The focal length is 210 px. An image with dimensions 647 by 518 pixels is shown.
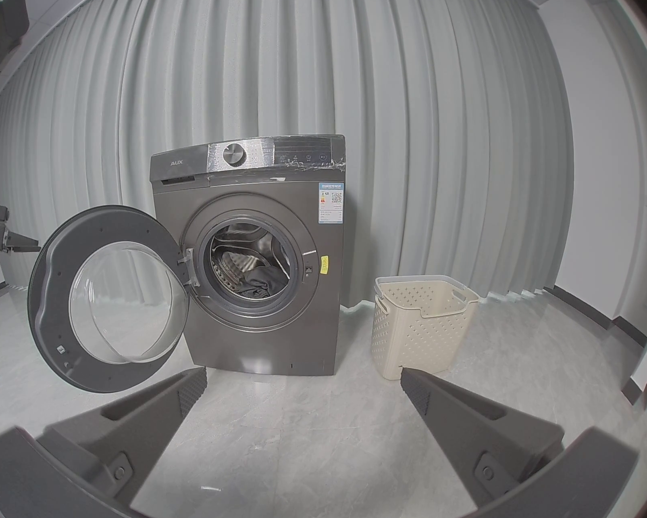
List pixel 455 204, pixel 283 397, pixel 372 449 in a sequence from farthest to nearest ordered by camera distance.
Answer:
pixel 455 204, pixel 283 397, pixel 372 449

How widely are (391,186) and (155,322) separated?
158.3cm

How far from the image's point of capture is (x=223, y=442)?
462 mm

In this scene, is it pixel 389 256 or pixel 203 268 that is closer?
pixel 203 268

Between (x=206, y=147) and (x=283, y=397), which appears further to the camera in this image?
(x=283, y=397)

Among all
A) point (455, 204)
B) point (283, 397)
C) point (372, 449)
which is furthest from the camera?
point (455, 204)

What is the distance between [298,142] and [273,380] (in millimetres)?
830

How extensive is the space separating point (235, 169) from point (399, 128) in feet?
3.009

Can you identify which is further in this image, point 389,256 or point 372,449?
point 389,256

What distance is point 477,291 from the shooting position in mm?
1350

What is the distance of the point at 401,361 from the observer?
71.8 centimetres

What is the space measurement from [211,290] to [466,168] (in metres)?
1.466

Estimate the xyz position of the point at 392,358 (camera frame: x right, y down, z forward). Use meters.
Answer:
(0.263, 0.366, 0.718)

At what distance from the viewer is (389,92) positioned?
921 millimetres

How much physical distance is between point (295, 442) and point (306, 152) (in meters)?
0.837

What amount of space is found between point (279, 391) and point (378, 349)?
0.424 m

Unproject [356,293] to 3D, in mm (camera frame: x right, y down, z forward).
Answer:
(195, 204, 1236)

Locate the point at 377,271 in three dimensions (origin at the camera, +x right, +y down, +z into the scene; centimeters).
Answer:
(32.6, 7.5, 124.3)

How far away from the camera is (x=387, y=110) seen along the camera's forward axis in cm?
96.2

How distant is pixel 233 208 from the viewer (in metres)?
0.555

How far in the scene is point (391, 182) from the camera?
1092 millimetres

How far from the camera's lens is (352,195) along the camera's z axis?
1072mm

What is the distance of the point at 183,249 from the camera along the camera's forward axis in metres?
0.578
